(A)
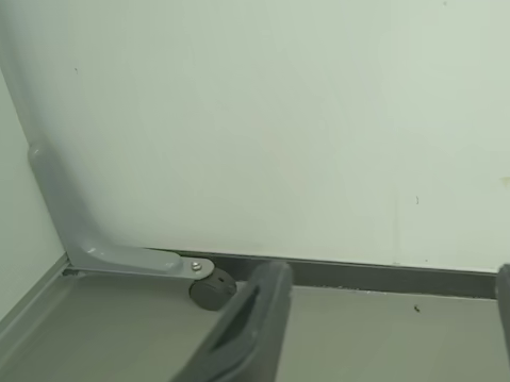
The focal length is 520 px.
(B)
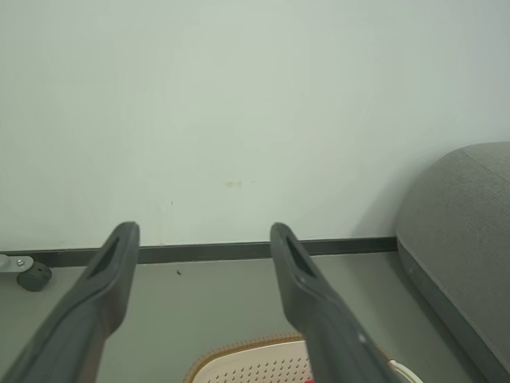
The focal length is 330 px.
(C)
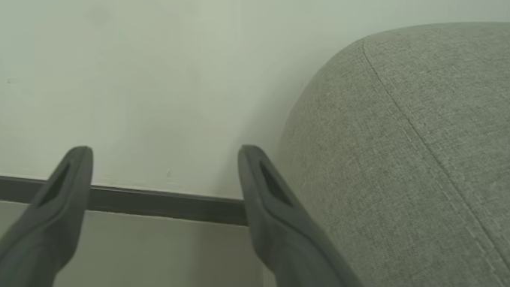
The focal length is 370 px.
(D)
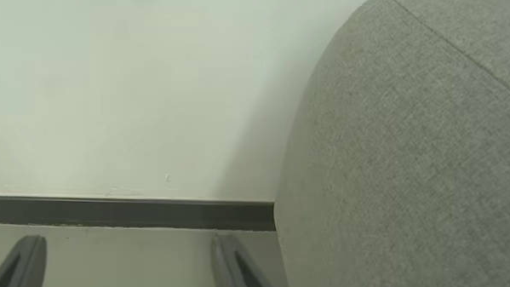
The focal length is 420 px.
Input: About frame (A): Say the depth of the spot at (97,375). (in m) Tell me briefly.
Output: The spot at (97,375) sits 0.700 metres from the camera.
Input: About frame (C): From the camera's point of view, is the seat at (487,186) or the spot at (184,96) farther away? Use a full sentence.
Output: Of the two, the spot at (184,96) and the seat at (487,186), the farther is the spot at (184,96).
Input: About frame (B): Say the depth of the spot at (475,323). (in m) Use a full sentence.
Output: The image puts the spot at (475,323) at a depth of 0.569 metres.
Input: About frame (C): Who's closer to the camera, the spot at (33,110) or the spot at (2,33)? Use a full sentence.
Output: Between the spot at (33,110) and the spot at (2,33), the one more in the foreground is the spot at (2,33).
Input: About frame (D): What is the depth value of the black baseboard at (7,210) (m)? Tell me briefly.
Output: The black baseboard at (7,210) sits 0.514 metres from the camera.
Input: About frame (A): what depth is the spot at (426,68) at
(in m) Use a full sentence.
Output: The estimated depth of the spot at (426,68) from the camera is 0.599 metres.
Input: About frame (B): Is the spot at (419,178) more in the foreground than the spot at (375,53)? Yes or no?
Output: No
